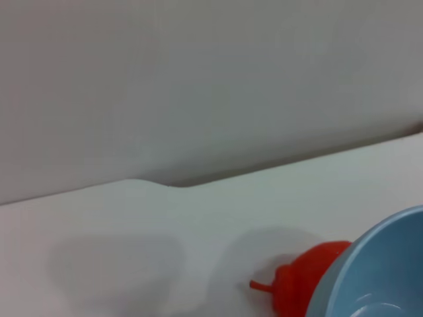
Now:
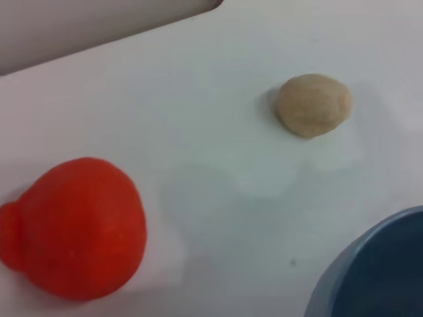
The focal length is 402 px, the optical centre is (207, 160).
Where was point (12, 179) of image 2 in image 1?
[275, 247]
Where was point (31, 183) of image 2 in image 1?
[287, 253]
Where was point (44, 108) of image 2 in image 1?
[294, 197]
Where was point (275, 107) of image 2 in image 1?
out of view
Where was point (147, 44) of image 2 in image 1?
[367, 157]
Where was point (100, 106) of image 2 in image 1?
[333, 202]
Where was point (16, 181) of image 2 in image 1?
[277, 250]
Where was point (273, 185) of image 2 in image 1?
out of view
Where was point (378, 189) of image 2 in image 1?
out of view
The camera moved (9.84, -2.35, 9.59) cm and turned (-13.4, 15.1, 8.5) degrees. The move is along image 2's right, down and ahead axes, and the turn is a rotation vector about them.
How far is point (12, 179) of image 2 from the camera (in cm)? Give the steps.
Match in image 1: (275, 247)
Lens distortion: small
With the camera's turn undone = (275, 247) rotated by (13.4, -15.1, -8.5) degrees = (173, 148)
Shift in x = 173 - 12 = 161 px
Pixels from centre = 173 - 207 = -34 px
Depth = (focal length × move right - pixels from centre × move ahead) / shift = (402 × 9.84 - (-34) × 9.59) / 161 = (3955.68 - (-326.06)) / 161 = 4281.74 / 161 = 26.6 cm
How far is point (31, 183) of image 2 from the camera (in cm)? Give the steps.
Match in image 1: (287, 253)
Lens distortion: small
With the camera's turn undone = (287, 253) rotated by (13.4, -15.1, -8.5) degrees = (185, 152)
Shift in x = 185 - 31 = 154 px
Pixels from centre = 185 - 207 = -22 px
Depth = (focal length × move right - pixels from centre × move ahead) / shift = (402 × 9.84 - (-22) × 9.59) / 154 = (3955.68 - (-210.98)) / 154 = 4166.66 / 154 = 27.1 cm
